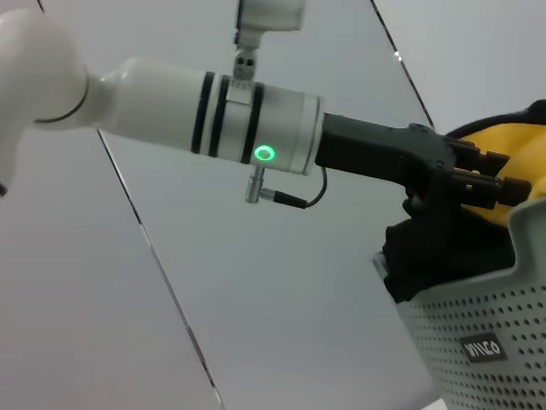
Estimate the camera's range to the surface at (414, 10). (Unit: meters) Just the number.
0.838
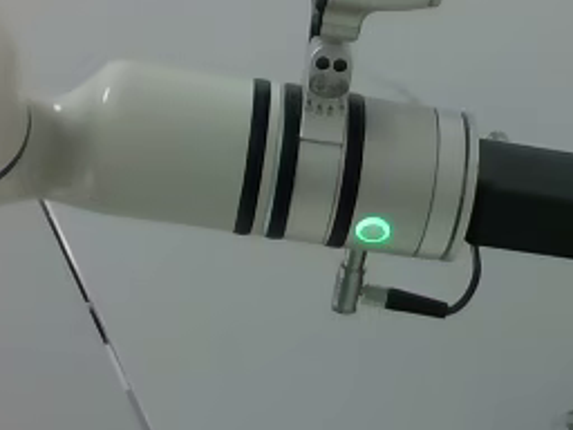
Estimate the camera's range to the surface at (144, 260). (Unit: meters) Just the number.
0.791
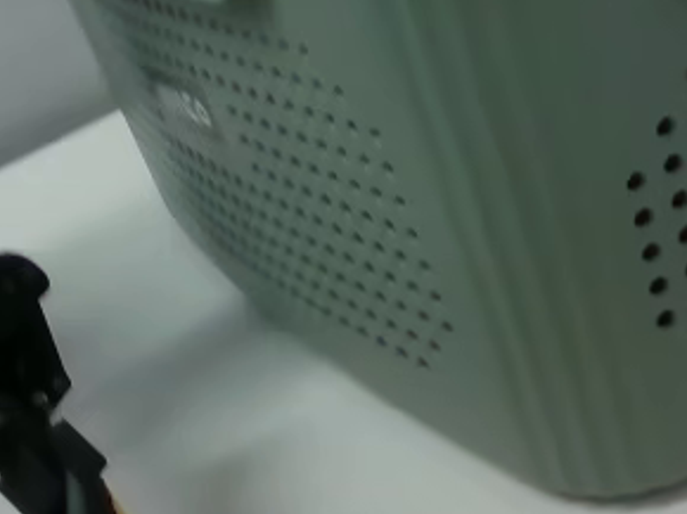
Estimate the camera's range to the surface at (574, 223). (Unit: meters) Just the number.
0.339
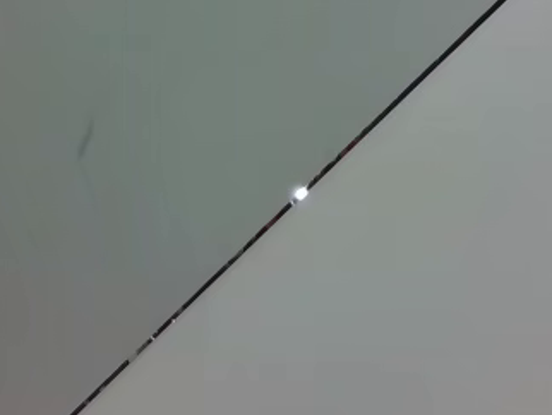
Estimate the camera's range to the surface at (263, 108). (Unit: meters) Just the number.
0.762
